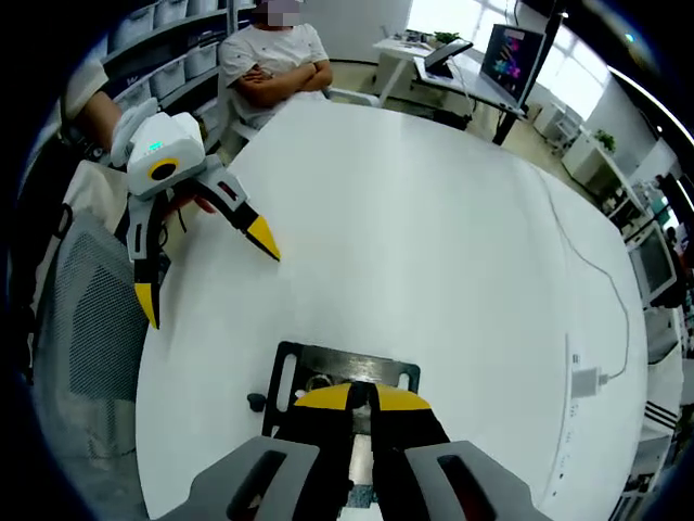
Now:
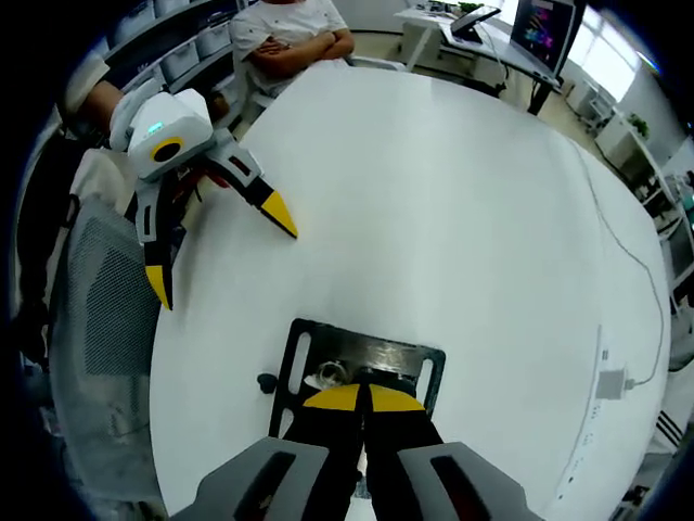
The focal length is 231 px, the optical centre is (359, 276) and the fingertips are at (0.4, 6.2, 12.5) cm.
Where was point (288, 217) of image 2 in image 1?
[272, 241]
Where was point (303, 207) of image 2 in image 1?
[285, 232]
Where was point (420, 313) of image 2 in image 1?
[395, 331]
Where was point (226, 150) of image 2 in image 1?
[214, 175]
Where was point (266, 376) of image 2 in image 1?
[255, 395]
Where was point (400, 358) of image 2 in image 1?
[380, 370]
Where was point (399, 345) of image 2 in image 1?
[378, 359]
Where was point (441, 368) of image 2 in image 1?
[417, 381]
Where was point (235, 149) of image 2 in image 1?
[224, 174]
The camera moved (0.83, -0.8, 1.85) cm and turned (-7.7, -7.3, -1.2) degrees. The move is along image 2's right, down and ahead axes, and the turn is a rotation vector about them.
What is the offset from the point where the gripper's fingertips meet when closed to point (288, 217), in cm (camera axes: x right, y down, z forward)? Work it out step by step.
Same point in image 1: (272, 241)
Lens distortion: too large to triangulate
Depth by eye ≈ 20.5 cm
Right of the camera ≈ -6.6 cm
Down from the camera ≈ -5.6 cm
From the fingertips = (right, down, depth) - fingertips = (-6.6, -5.6, 20.5) - (0.4, 6.2, 12.5) = (-7.0, -11.8, 8.0) cm
Between the fingers? no
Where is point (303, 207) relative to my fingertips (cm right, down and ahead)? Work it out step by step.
Same point in image 1: (285, 232)
Lens distortion: too large to triangulate
Depth by eye ≈ 23.2 cm
Right of the camera ≈ -6.0 cm
Down from the camera ≈ -7.3 cm
From the fingertips = (right, down, depth) - fingertips = (-6.0, -7.3, 23.2) - (0.4, 6.2, 12.5) = (-6.4, -13.5, 10.7) cm
Between the fingers? no
